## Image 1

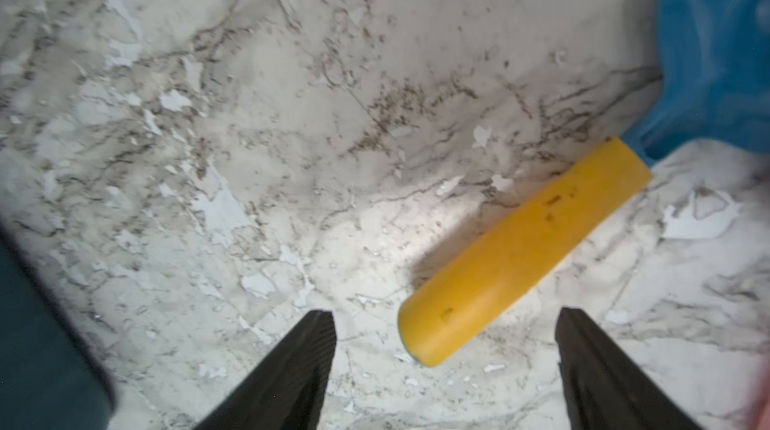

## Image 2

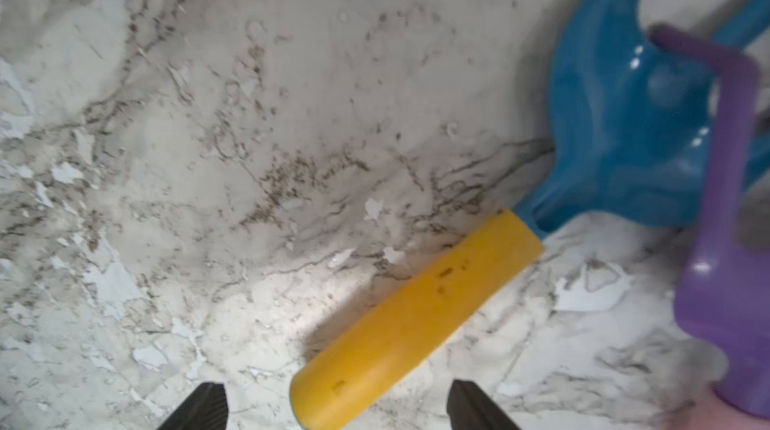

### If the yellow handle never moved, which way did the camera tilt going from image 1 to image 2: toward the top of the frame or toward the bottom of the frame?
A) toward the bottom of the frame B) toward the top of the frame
B

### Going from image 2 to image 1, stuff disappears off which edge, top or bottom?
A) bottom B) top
B

